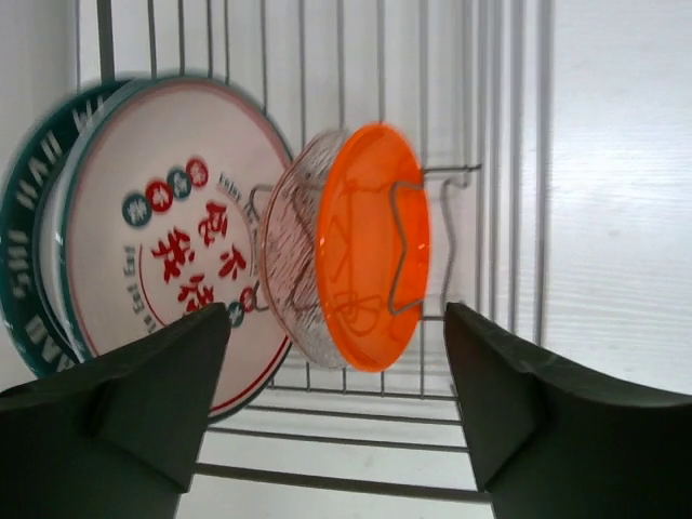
Is the spot at <369, 248> less than 6 inches from the camera? Yes or no?
No

Could you estimate how far the spot at <262, 301> is from the camera?
12.1 inches

What's the depth of the spot at <302, 460> in this frame?
14.5 inches

